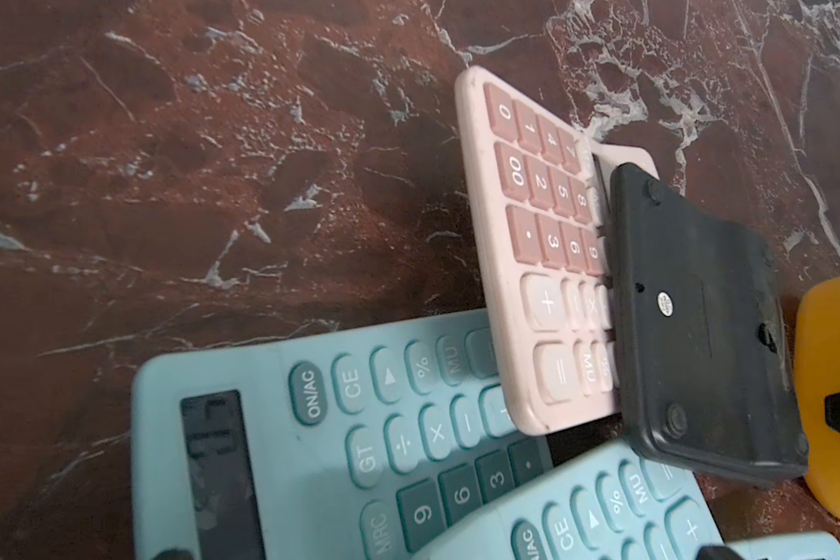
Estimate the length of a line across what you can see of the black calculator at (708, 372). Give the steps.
Physical size ≈ 11.4 cm
Edges: (691, 202), (719, 476)
Apparent size = √((719 - 691)² + (476 - 202)²) = 275 px
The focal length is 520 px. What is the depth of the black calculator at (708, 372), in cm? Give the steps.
Distance = focal length · physical size / apparent size = 520 · 11.4 / 275 = 21.6 cm
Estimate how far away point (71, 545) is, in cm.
14.2
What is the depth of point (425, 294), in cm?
21.5
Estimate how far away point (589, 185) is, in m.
0.221
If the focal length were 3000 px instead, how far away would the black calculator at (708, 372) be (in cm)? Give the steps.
Distance = focal length · physical size / apparent size = 3000 · 11.4 / 275 = 124.4 cm
